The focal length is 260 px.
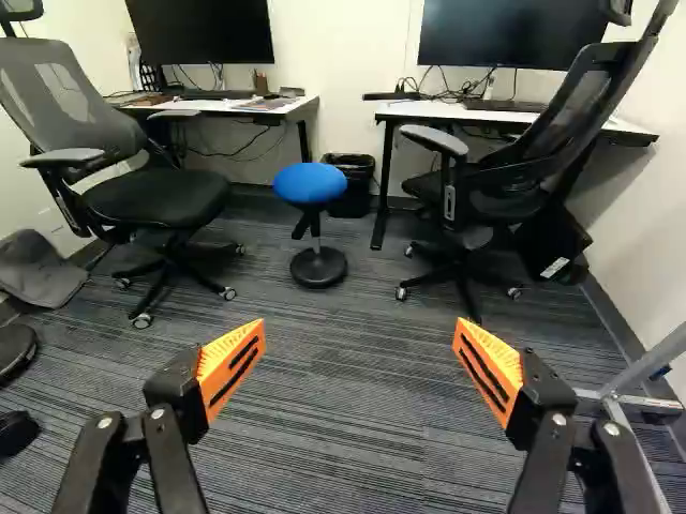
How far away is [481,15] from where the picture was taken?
1151 millimetres

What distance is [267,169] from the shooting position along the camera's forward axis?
2.134 metres

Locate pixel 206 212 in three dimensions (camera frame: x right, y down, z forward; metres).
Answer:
(-0.591, -0.225, 1.030)

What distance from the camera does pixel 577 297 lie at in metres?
1.373

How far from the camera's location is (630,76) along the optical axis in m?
0.637

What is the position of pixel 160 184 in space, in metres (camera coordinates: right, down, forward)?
(-0.841, -0.365, 1.108)

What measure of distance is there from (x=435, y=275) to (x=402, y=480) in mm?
898

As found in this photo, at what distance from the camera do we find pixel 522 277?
148.6 centimetres

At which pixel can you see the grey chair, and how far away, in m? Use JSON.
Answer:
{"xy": [161, 200], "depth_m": 1.007}

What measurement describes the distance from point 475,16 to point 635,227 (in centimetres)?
122.6

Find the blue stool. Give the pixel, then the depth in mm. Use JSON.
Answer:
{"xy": [310, 181], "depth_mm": 1049}

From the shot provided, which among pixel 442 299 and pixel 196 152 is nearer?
pixel 442 299

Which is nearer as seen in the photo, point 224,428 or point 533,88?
point 224,428

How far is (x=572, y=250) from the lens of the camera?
1.335 metres

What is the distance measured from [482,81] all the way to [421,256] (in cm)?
103.1

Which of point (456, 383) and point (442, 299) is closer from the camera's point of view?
point (456, 383)

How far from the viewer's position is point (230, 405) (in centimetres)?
94.4

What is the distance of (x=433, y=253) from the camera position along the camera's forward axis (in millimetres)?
1617

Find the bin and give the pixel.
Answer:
(353, 192)

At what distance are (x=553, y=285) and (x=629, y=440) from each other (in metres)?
1.704
